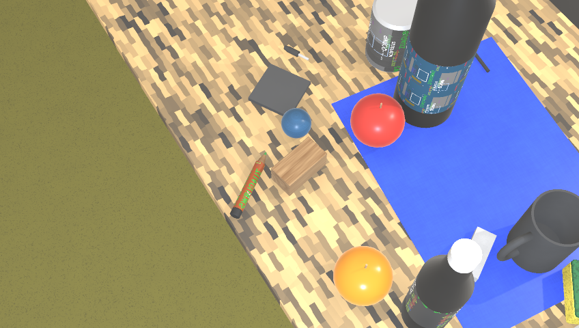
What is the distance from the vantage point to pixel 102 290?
1.644 m

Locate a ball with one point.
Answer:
(295,123)

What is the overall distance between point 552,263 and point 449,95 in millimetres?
250

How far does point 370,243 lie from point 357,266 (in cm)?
9.0

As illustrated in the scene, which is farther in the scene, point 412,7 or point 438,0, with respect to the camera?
point 412,7

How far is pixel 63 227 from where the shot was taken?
171.4 centimetres

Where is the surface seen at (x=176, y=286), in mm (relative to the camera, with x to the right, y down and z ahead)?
(-273, 296, 1647)

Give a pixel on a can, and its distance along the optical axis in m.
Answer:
(389, 33), 0.938 m

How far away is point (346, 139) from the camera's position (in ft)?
3.200

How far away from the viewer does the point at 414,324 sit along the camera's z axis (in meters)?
0.829

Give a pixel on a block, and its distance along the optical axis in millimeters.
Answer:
(298, 166), 916 millimeters

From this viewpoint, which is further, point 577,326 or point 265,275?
point 265,275

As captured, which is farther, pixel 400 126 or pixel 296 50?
pixel 296 50

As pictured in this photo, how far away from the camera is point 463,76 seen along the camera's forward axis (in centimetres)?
88.0

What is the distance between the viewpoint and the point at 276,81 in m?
1.010

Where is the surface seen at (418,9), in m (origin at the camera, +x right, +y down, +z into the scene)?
(0.152, -0.181, 0.802)

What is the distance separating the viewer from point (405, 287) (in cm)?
88.0

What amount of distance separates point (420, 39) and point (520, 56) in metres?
0.286

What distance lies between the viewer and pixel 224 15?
1073 mm

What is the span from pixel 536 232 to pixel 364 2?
470mm

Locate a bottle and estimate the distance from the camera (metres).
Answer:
(442, 286), 0.709 metres
